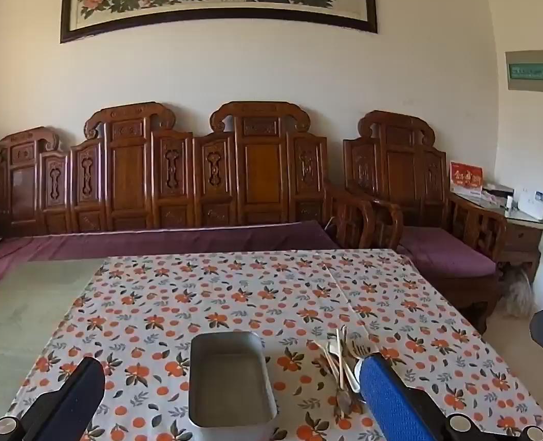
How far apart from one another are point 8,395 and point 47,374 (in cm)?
9.4

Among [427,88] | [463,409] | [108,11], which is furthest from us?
[427,88]

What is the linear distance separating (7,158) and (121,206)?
0.887 meters

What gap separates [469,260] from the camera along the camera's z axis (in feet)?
4.148

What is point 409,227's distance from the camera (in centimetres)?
168.5

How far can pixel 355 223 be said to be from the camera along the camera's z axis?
126.5 cm

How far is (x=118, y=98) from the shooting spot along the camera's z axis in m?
1.516

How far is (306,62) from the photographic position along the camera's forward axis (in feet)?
5.274

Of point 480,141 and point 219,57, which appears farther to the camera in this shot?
point 480,141

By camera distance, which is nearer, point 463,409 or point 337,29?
point 463,409

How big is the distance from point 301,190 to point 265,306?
1041mm

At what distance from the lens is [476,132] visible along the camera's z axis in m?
1.814

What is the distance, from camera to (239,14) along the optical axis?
146.6 centimetres

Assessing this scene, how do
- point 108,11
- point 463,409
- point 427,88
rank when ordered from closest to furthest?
1. point 463,409
2. point 108,11
3. point 427,88

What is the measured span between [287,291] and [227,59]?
1.332 m

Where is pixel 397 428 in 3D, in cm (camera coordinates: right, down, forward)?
(4.3, 6.3, 7.9)

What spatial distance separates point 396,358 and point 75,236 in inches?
61.98

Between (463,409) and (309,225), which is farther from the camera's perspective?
(309,225)

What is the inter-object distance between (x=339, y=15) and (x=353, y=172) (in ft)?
3.093

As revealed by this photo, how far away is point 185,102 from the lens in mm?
1582

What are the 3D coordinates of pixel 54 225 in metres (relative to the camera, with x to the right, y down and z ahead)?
(-1.227, -0.013, 1.502)

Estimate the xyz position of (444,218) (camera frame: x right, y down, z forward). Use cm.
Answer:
(107.1, -4.6, 175.5)

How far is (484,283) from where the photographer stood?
1.241 metres
